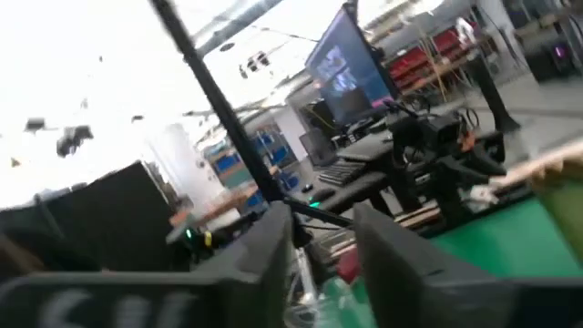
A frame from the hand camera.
Measured from the camera, the point at 516,126 is 332 cm away.
Going straight from the point at 250,156 to the point at 147,302 covers 68 cm.
The point at 518,260 lies at roughly 50 cm from the camera.
The distance from the camera to the point at 286,45 is 488 cm.
Measured from the camera, the farther of the point at 259,97 and the point at 359,230 is the point at 259,97.
The straight-line distance between the point at 259,97 and the point at 359,230 is 496 cm.
The point at 286,45 and the point at 518,260 sit about 490 cm from each other.
The point at 147,302 appears at a camera distance of 4 cm.
